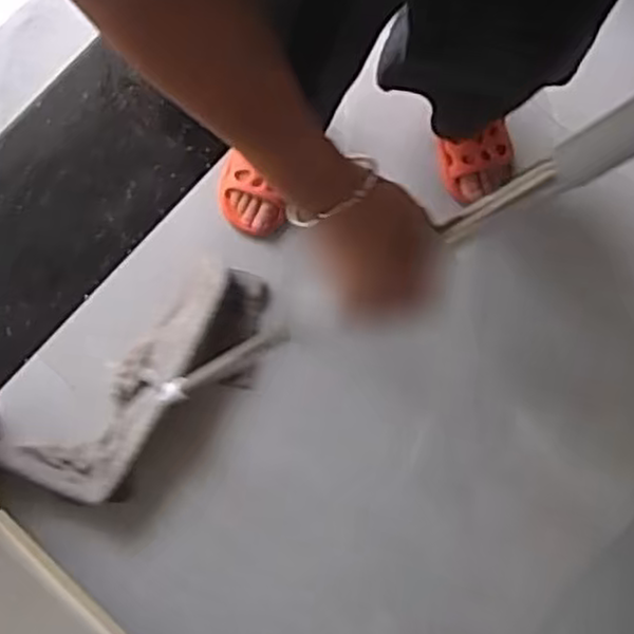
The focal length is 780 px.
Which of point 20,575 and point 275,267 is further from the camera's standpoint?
point 275,267

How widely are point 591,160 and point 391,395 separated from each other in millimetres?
841

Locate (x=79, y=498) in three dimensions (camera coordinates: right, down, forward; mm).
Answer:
(-335, 251, 1070)

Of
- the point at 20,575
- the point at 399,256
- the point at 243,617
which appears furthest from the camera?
the point at 243,617

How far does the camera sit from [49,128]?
1.154 meters

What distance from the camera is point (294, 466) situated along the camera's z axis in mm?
1159

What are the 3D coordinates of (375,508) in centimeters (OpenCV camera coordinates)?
(7.7, 27.5, 117.3)

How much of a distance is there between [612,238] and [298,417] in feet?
1.706

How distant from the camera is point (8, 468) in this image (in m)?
1.073

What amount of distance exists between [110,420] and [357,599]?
43.3 cm

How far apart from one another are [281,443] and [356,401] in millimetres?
128

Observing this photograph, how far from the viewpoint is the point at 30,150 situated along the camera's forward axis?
1.148m

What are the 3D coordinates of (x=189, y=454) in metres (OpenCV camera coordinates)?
(-0.192, 0.199, 1.140)

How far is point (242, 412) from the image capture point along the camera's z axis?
116.0cm

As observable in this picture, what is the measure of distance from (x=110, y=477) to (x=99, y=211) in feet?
1.294

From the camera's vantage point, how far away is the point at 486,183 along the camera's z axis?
3.895 ft

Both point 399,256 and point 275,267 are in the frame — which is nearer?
point 399,256

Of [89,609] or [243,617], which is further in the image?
[243,617]

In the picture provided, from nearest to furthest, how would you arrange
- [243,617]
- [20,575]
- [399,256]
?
[399,256], [20,575], [243,617]

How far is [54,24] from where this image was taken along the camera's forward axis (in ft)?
3.793

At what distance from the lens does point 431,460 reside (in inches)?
46.98

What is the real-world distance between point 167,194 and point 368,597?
0.653m

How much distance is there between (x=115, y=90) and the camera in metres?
1.166
